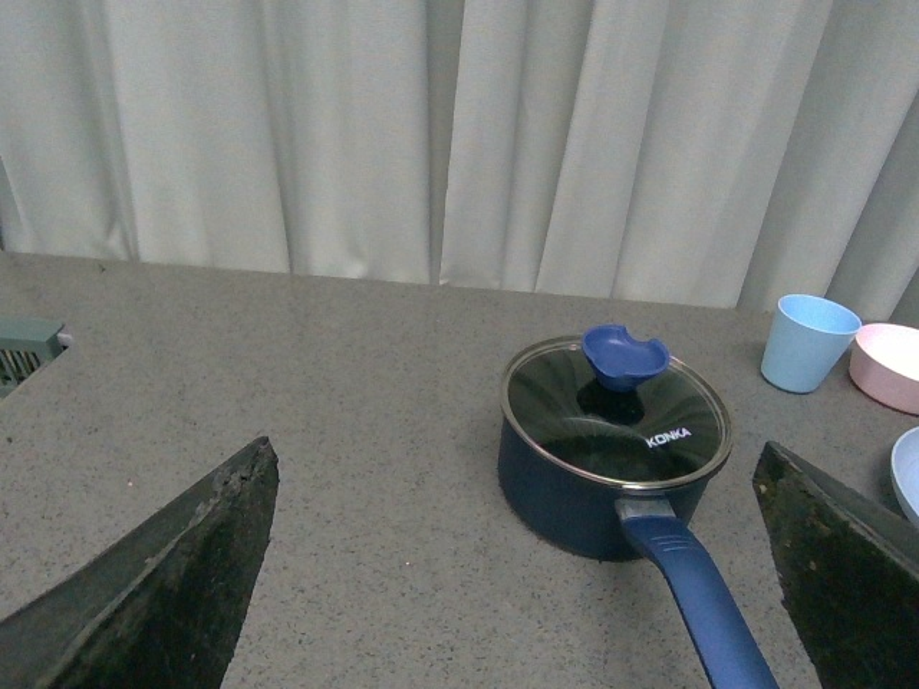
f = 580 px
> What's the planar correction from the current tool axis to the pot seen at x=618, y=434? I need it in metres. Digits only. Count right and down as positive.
(0.100, 0.179)
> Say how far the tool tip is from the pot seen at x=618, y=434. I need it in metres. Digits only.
0.312
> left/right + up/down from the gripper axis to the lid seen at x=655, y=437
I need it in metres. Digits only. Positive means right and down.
(0.119, 0.168)
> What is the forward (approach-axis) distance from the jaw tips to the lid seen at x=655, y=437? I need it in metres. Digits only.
0.219
